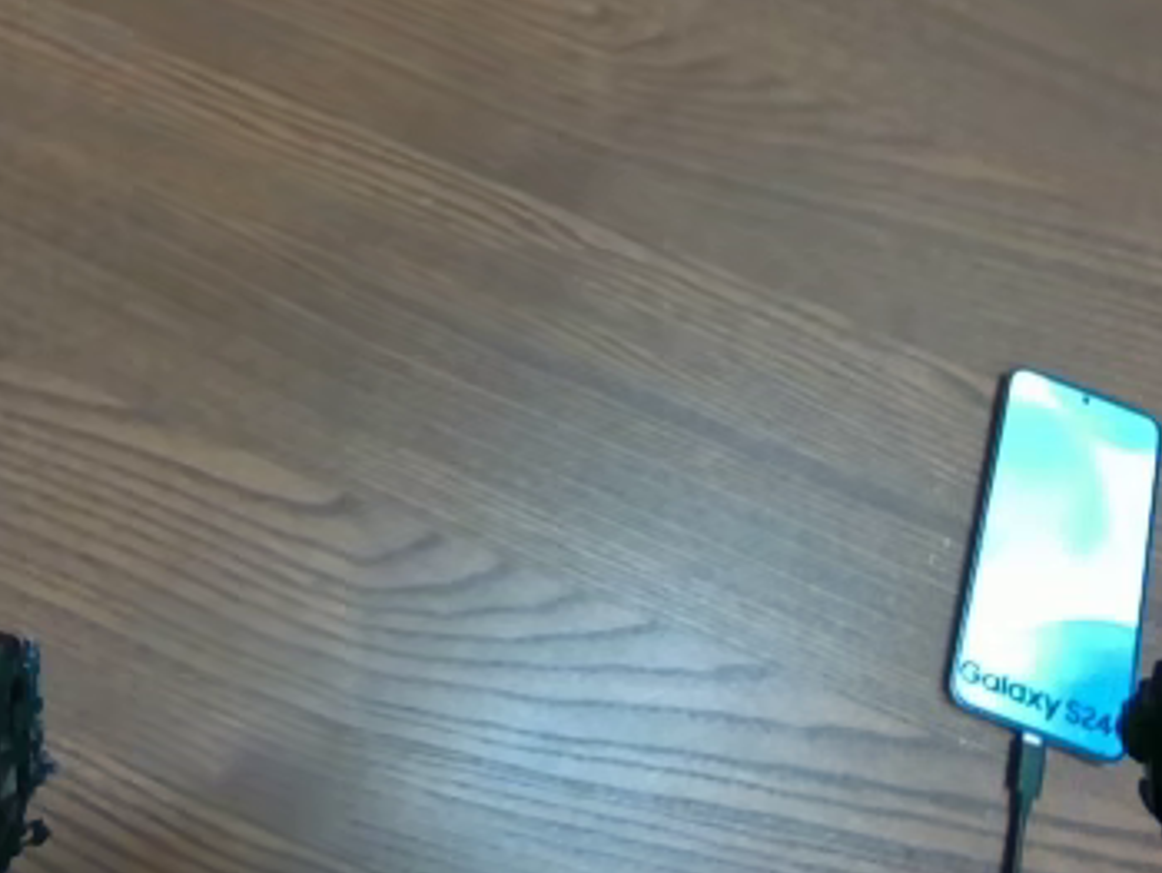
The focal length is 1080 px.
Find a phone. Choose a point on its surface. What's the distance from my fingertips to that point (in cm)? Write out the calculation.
Where the fingertips would meet: at (550, 699), depth ≈ 9.5 cm
Phone: at (1057, 592), depth ≈ 45.2 cm
Forward = object depth − fingertip depth = 45.2 − 9.5 = 35.7 cm
Right of the fingertips ≈ 21.0 cm
Down from the fingertips ≈ 8.2 cm
Distance = √(forward² + right² + down²) = √(35.7² + 21.0² + 8.2²) = 42.2 cm
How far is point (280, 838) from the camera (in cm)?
37.8
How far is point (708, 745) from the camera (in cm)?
41.2
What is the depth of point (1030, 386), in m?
0.49
